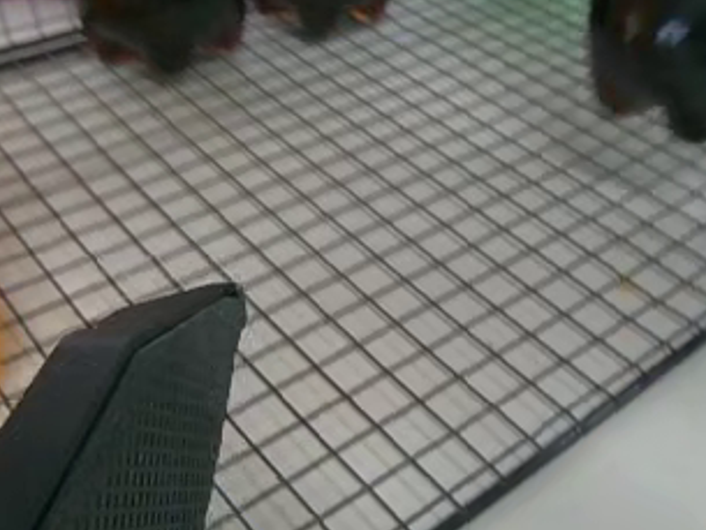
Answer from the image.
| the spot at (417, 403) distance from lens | 22.4 cm |
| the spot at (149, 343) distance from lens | 8.1 cm |
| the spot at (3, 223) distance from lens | 28.2 cm |
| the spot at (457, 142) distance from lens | 31.4 cm |
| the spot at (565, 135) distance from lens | 31.7 cm |
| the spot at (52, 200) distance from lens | 29.1 cm |
